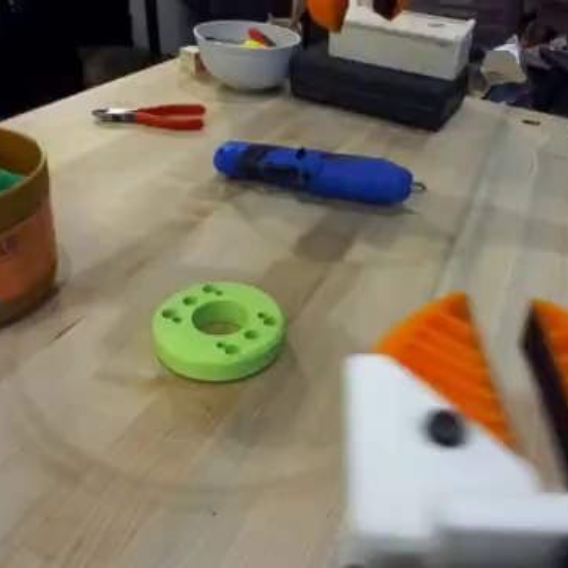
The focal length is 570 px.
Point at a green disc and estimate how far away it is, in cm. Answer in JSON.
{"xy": [218, 321], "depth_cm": 41.8}
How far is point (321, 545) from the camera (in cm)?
29.3
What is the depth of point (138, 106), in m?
0.751
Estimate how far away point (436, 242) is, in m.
0.553
